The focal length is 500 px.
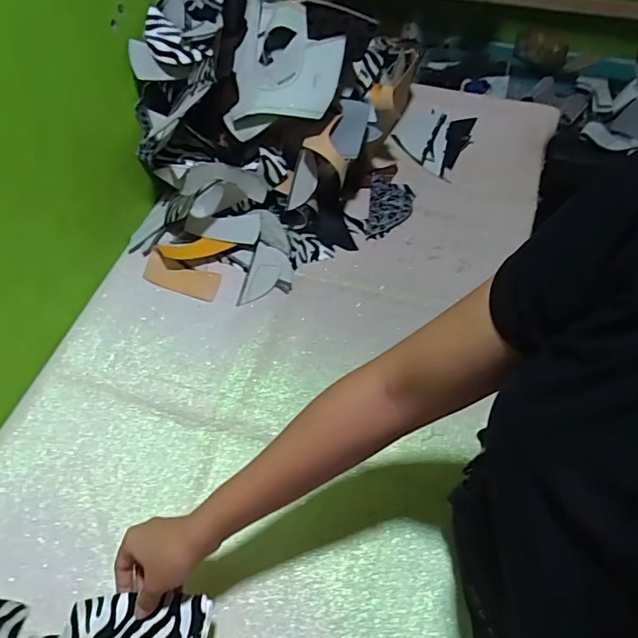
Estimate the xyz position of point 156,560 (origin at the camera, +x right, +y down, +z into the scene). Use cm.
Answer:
(-14.0, 20.9, 43.0)

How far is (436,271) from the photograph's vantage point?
75.4 cm

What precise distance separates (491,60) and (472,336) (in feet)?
3.873

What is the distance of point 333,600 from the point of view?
526 millimetres

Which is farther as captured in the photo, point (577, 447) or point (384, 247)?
point (384, 247)

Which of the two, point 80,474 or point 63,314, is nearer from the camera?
point 80,474

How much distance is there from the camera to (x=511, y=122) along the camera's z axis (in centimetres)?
94.5

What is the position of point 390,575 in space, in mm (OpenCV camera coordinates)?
(77, 276, 536)

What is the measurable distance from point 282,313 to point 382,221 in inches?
9.13

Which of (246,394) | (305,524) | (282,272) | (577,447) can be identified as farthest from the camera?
(282,272)

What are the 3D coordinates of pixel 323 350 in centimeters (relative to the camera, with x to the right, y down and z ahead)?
(0.6, 4.3, 68.9)

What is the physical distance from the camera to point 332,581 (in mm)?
536

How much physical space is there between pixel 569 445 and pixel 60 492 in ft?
1.888

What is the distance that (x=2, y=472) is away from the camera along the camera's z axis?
1.981ft

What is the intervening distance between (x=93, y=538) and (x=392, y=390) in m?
0.406

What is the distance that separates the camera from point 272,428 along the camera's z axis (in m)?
0.631

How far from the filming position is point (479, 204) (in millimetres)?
834

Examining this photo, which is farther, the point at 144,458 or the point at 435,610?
the point at 144,458

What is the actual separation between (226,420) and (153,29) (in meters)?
0.556

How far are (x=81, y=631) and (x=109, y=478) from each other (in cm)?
17.8

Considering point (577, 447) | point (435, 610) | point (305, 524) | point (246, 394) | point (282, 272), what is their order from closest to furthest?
point (577, 447) < point (435, 610) < point (305, 524) < point (246, 394) < point (282, 272)

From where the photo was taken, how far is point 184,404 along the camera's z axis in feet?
2.126

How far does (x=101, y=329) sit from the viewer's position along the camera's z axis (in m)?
0.710
